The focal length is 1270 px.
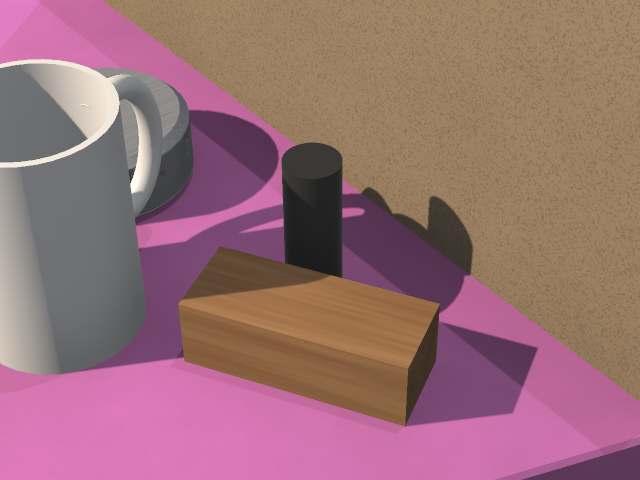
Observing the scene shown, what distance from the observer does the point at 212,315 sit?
48.5 cm

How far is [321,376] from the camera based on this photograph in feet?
1.58

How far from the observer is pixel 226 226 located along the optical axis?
1.883 feet

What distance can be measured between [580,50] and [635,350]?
11.9 centimetres

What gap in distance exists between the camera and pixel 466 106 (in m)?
0.50

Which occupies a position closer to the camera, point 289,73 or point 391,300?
point 391,300

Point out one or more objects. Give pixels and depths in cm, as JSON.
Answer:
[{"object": "block", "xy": [310, 334], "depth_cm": 47.5}, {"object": "cylinder", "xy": [313, 207], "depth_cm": 50.6}]

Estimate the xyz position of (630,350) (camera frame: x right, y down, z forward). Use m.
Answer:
(0.118, 0.042, 0.482)

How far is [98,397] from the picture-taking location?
49.4cm

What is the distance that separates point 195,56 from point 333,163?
0.624 ft

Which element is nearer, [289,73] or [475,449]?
[475,449]

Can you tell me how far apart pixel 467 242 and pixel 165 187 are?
140 millimetres

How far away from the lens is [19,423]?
1.589 ft

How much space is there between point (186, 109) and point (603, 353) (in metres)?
0.22

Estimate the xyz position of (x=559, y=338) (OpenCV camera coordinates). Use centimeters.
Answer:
(9.7, 4.0, 51.5)

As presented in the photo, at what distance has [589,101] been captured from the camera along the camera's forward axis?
1.456 ft

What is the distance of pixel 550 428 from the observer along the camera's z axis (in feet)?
1.57

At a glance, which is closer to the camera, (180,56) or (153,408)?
(153,408)
